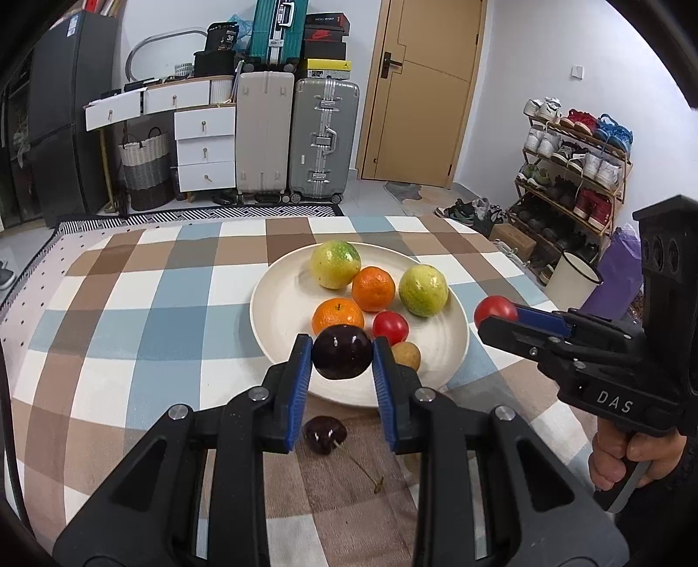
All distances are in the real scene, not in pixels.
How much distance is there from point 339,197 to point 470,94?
195.9 centimetres

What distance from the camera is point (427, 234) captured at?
52.0 cm

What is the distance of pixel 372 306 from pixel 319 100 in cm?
165.1

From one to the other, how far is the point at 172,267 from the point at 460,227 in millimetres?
587

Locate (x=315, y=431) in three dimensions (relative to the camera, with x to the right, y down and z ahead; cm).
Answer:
(-2.0, 12.1, 18.1)

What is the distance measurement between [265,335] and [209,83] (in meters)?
1.74

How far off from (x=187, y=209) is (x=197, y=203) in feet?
0.39

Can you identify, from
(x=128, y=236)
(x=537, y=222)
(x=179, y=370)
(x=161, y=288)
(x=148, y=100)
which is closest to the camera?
(x=179, y=370)

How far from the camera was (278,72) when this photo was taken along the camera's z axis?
1.30 metres

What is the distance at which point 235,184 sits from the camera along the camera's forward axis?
1730 millimetres

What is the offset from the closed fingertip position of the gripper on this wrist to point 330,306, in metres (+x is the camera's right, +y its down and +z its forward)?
(-0.011, -0.002, 0.131)

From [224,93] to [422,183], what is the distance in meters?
2.21

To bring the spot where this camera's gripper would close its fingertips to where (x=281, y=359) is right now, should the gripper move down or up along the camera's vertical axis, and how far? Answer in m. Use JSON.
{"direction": "down", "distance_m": 0.044}

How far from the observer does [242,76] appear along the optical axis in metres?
1.25

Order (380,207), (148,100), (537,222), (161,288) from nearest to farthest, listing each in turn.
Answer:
(161,288) < (148,100) < (537,222) < (380,207)

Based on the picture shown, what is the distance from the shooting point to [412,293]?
299 millimetres

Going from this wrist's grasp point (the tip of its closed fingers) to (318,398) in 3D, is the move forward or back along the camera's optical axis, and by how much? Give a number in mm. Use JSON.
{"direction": "forward", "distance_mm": 97}

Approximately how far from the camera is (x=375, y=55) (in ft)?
5.87

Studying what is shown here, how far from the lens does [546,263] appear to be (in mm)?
1466

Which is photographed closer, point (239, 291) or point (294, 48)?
point (239, 291)

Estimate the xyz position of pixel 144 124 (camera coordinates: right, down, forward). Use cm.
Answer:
(-143.4, -108.3, 133.2)

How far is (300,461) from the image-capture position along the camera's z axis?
17.7 centimetres

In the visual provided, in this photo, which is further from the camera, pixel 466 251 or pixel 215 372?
pixel 466 251

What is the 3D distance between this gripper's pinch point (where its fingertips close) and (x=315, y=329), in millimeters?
137

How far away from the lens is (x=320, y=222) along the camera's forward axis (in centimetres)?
49.7

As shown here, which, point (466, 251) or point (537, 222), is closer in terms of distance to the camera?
point (466, 251)

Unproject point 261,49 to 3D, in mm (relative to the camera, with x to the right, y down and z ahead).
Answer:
(-499, -1392, 1176)
